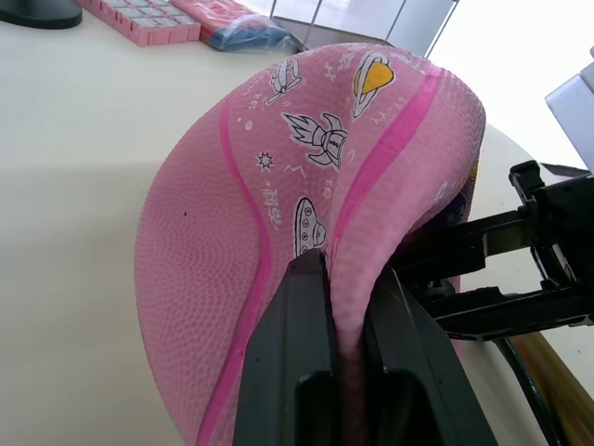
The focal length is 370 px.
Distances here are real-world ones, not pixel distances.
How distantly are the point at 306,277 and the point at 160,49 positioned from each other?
402 millimetres

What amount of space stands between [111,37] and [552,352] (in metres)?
0.47

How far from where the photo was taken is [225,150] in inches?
4.98

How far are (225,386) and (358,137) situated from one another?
73 millimetres

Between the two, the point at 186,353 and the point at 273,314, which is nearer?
the point at 273,314

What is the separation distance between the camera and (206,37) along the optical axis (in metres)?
0.44

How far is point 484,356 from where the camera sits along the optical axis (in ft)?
0.78

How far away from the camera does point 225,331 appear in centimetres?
10.7

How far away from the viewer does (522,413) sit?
214 mm

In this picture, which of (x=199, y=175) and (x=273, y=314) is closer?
(x=273, y=314)

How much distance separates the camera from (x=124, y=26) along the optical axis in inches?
15.02

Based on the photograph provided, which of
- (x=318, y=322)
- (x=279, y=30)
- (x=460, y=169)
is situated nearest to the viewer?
(x=318, y=322)

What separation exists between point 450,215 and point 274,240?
0.08m

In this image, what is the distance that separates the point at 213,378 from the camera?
0.333 feet

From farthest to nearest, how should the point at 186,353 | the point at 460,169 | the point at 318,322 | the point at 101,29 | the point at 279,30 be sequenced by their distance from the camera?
the point at 279,30 → the point at 101,29 → the point at 186,353 → the point at 460,169 → the point at 318,322

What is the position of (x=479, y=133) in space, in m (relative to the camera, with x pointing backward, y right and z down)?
(-0.092, 0.046, -0.023)

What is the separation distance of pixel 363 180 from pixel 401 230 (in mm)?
12

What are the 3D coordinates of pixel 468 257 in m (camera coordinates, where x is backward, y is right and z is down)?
(-0.149, 0.069, 0.014)

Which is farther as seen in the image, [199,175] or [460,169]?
[199,175]

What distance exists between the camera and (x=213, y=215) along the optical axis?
0.13 meters

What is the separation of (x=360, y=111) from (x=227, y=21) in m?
0.45

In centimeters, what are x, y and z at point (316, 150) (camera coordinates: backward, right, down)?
(-11.2, 0.6, -2.2)

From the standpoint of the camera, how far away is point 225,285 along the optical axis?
0.380ft
